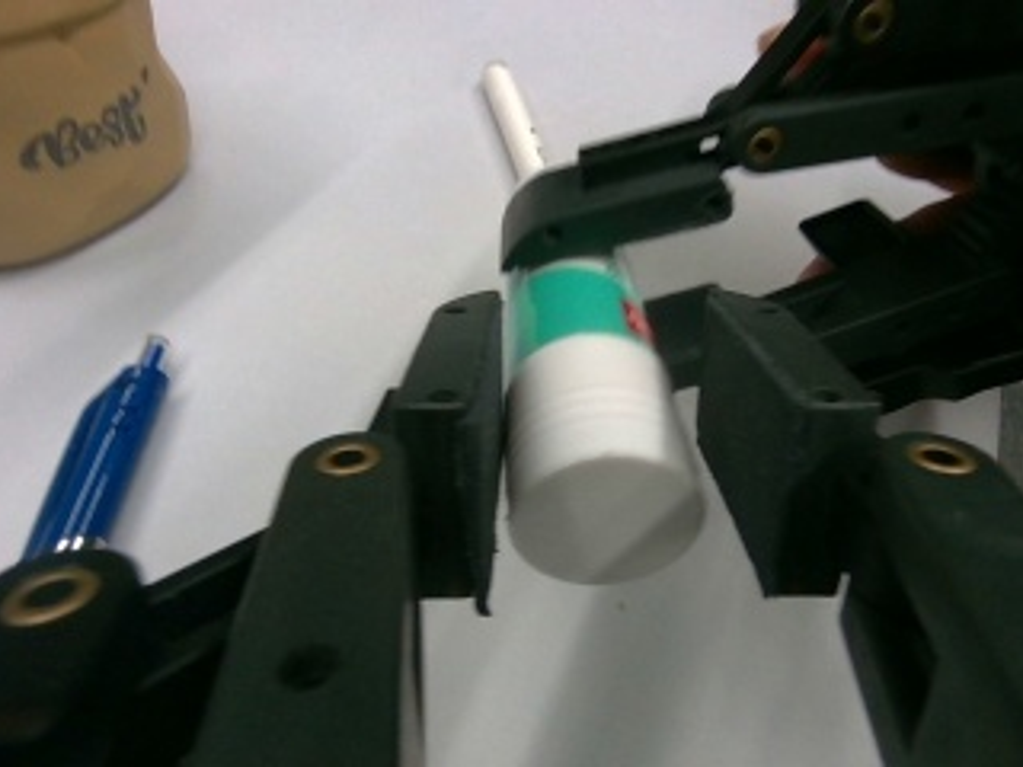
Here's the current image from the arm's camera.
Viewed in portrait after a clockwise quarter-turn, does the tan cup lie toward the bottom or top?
top

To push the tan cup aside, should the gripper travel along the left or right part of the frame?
left

